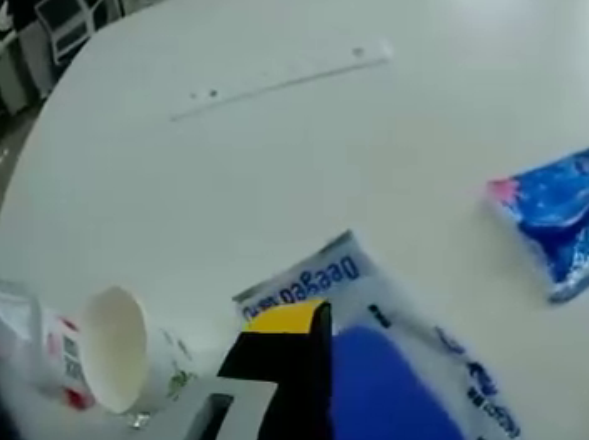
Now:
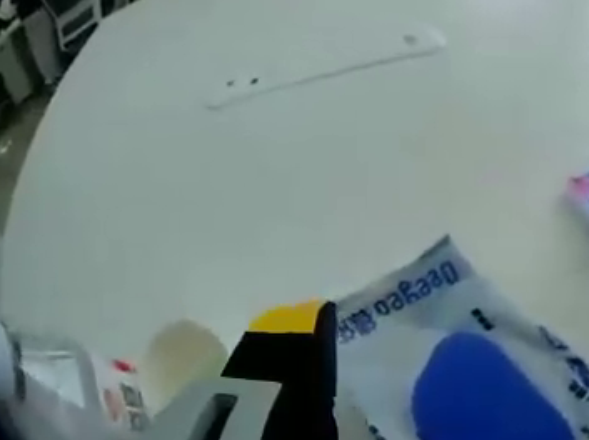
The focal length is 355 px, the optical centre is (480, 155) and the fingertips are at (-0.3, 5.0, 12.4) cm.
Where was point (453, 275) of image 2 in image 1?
[353, 271]
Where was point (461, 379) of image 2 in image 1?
[357, 374]
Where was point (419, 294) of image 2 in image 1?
[319, 286]
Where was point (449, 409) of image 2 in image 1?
[345, 403]
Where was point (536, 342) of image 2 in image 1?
[433, 343]
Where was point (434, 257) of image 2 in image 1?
[335, 251]
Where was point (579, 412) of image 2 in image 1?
[475, 421]
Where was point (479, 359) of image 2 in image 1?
[375, 355]
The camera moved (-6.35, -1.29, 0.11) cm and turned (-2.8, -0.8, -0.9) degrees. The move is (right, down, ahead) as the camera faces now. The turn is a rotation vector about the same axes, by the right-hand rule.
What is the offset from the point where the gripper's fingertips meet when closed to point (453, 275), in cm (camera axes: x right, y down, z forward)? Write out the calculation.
Same point in image 1: (353, 271)
Lens distortion: too large to triangulate
Depth by eye ≈ 21.7 cm
Right of the camera ≈ -1.7 cm
Down from the camera ≈ 7.7 cm
Offset = (right, down, depth) - fingertips = (-1.7, 7.7, 21.7) - (-0.3, 5.0, 12.4) = (-1.4, 2.7, 9.3) cm
Between the fingers? no
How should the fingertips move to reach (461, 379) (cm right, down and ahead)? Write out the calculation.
Same point in image 1: (357, 374)
Lens distortion: too large to triangulate
Depth by eye ≈ 17.8 cm
Right of the camera ≈ -1.1 cm
Down from the camera ≈ 13.1 cm
Offset = (right, down, depth) - fingertips = (-1.1, 13.1, 17.8) - (-0.3, 5.0, 12.4) = (-0.8, 8.1, 5.4) cm
Between the fingers? no
